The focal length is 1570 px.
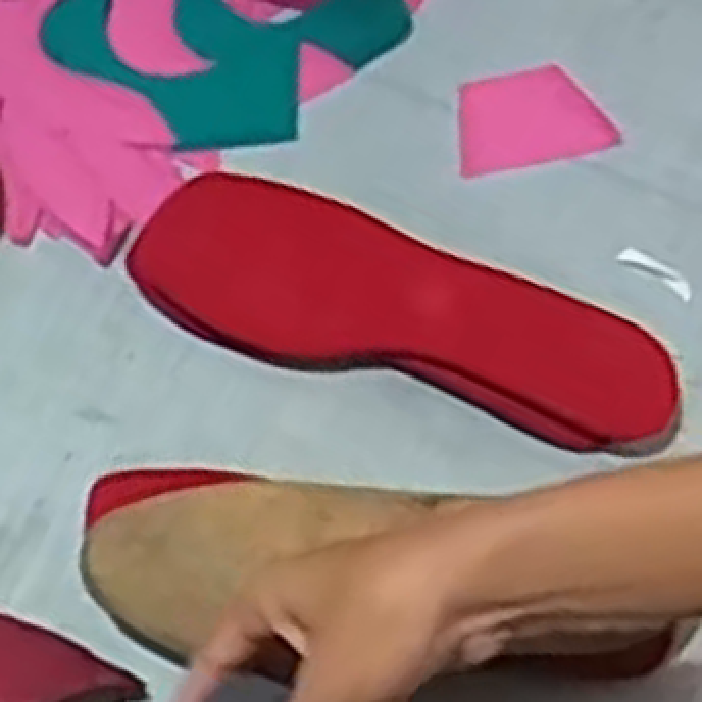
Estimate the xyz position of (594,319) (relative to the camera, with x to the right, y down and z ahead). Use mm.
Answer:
(109, -14, 707)

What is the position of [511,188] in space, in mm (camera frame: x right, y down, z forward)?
(78, -79, 762)

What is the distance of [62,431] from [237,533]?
11.6 centimetres

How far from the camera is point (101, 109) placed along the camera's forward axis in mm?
757

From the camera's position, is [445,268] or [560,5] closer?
[445,268]

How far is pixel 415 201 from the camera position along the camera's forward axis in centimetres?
74.9

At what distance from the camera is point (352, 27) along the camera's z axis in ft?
2.582

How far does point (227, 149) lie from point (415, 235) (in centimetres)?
10.5

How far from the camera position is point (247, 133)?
773mm

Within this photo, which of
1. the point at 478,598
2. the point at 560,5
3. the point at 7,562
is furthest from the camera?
the point at 560,5

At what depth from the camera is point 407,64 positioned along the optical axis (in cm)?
79.4

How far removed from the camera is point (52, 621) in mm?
660

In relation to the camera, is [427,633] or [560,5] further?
[560,5]

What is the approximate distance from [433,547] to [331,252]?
24.9 cm

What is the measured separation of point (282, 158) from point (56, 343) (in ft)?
0.463

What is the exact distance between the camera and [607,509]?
18.49 inches

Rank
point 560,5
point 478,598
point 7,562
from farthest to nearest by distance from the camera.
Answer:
point 560,5
point 7,562
point 478,598

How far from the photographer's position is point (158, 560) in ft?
2.064

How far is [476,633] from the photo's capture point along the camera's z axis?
1.614ft

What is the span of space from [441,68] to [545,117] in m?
0.060

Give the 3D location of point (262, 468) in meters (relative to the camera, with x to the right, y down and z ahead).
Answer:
(-0.040, 0.052, 0.697)

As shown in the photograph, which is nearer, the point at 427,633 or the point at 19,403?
the point at 427,633

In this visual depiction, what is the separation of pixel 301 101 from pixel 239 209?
96 millimetres
